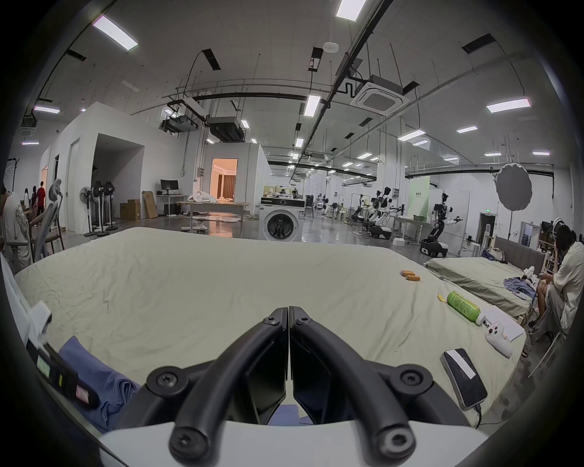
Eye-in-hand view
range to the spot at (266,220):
2248 mm
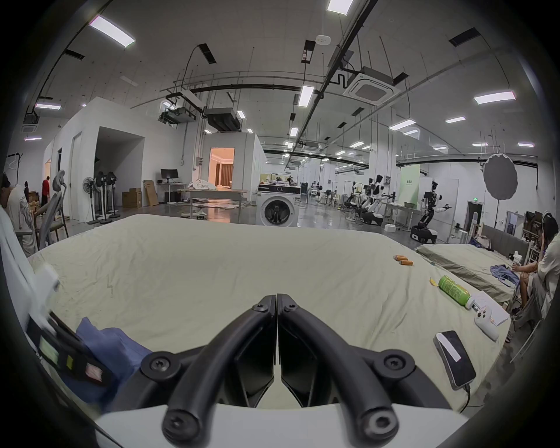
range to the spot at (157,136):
4315 mm
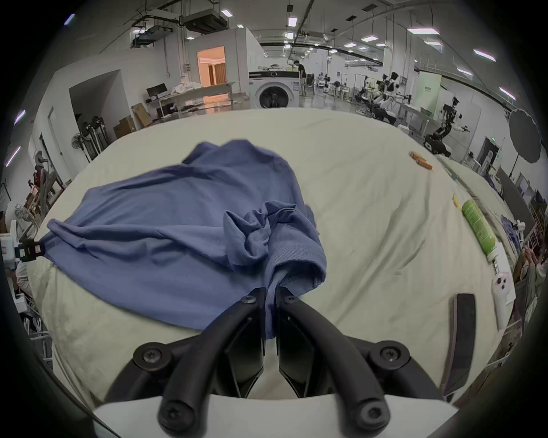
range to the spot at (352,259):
190 mm
